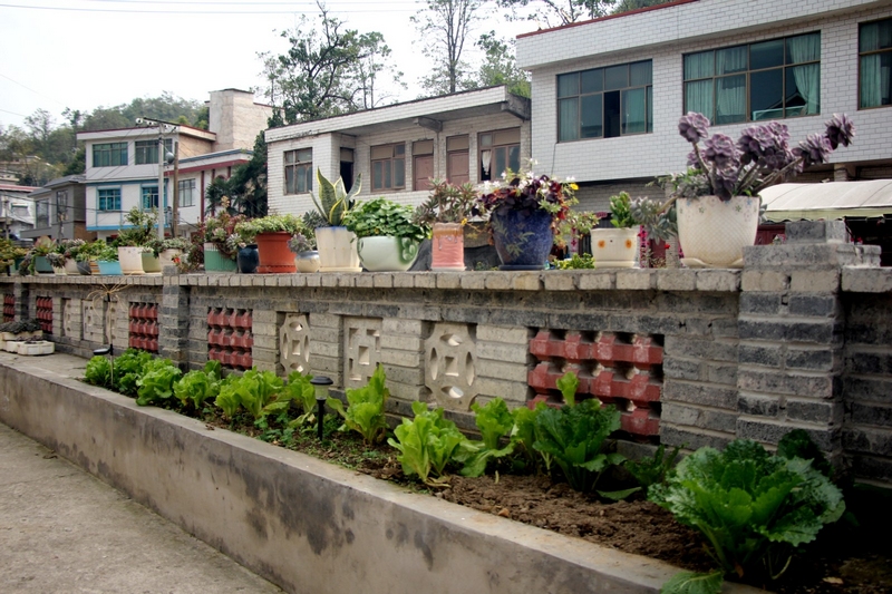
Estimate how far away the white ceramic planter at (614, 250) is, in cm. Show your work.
Edges: (591, 247), (638, 247)
True size: about 25.3 cm
Size in the image = 638 - 591 = 47 px
Focal length: about 700 px
Distance from the camera = focal length * true size / size in the image = 700 * 25.3 / 47 = 376.8 cm
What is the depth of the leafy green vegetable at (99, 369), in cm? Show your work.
Edges: (99, 355), (99, 386)
True size: about 31.6 cm
Size in the image = 386 - 355 = 31 px
Distance from the camera = focal length * true size / size in the image = 700 * 31.6 / 31 = 713.5 cm
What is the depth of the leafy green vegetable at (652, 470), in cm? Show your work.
Edges: (634, 477), (680, 448)
True size: about 24.6 cm
Size in the image = sqrt((680 - 634)^2 + (477 - 448)^2) = 54 px
Distance from the camera = focal length * true size / size in the image = 700 * 24.6 / 54 = 318.9 cm
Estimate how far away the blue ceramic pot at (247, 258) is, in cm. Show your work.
Edges: (247, 244), (247, 273)
True size: about 28.6 cm
Size in the image = 273 - 244 = 29 px
Distance from the camera = focal length * true size / size in the image = 700 * 28.6 / 29 = 690.3 cm
